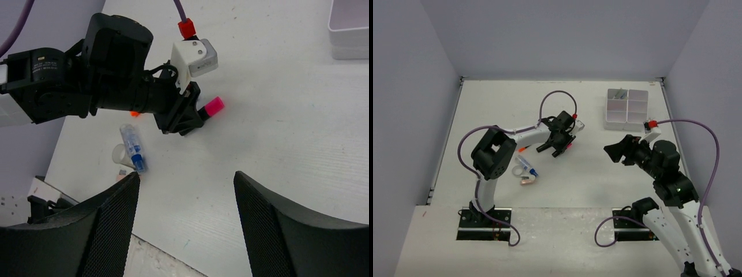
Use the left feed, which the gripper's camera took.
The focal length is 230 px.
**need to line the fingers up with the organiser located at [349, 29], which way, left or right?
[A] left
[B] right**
[B]

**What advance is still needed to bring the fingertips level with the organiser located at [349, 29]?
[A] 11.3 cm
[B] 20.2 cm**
[B]

